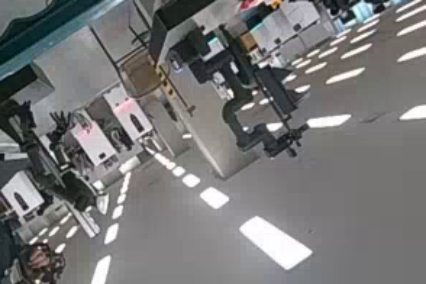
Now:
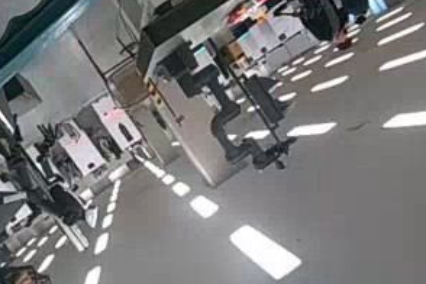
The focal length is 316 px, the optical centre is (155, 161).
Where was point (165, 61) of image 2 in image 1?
[178, 46]
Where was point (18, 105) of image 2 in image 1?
[30, 92]
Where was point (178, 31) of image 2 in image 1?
[191, 14]
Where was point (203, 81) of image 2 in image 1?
[215, 67]
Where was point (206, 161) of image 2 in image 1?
[217, 151]
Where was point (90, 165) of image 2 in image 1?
[101, 156]
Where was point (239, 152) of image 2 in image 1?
[251, 139]
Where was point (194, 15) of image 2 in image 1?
out of view
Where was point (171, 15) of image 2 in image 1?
out of view
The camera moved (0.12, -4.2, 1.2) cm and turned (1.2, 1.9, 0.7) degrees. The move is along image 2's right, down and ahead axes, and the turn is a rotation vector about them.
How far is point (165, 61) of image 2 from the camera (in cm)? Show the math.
In image 1: (178, 46)
Lens distortion: small
Without the rotation = (178, 46) rotated by (-1.2, -1.9, -0.7) degrees = (166, 53)
Parallax in y = 53 - 61 = -8 px, too small to triangulate
Depth ≈ 165.1 cm
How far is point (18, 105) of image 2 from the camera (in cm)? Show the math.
In image 1: (30, 92)
Lens distortion: small
Without the rotation = (30, 92) rotated by (-1.2, -1.9, -0.7) degrees = (17, 100)
Parallax in y = 100 - 105 = -5 px, too small to triangulate
Depth ≈ 244.8 cm
